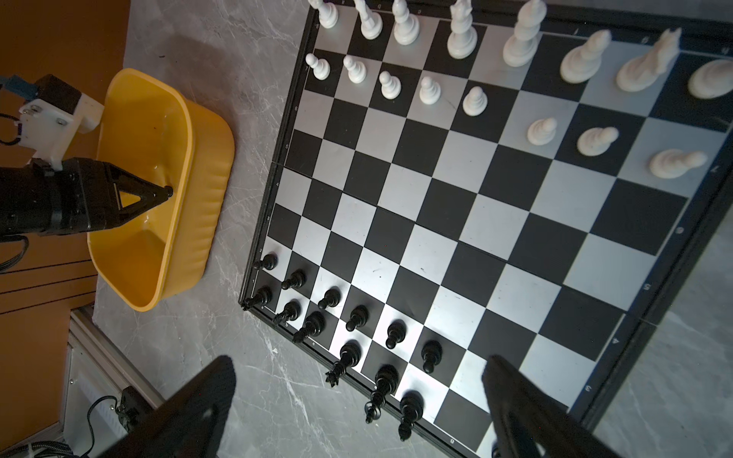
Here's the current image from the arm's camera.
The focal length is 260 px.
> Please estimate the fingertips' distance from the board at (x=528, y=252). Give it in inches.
Approx. 6.0in
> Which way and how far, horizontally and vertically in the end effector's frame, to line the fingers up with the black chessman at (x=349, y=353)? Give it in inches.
0.2in to the left, 4.7in down
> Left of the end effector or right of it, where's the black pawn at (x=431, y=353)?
Right
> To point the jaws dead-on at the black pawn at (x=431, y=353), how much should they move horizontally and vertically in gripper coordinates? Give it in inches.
2.4in to the right, 3.7in down
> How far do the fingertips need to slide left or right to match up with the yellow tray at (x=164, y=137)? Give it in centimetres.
26.9cm to the left
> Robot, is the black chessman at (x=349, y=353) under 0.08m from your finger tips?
No
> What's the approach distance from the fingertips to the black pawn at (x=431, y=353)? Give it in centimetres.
Approx. 7.7cm
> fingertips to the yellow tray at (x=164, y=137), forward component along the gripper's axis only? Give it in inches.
Approx. 12.4in
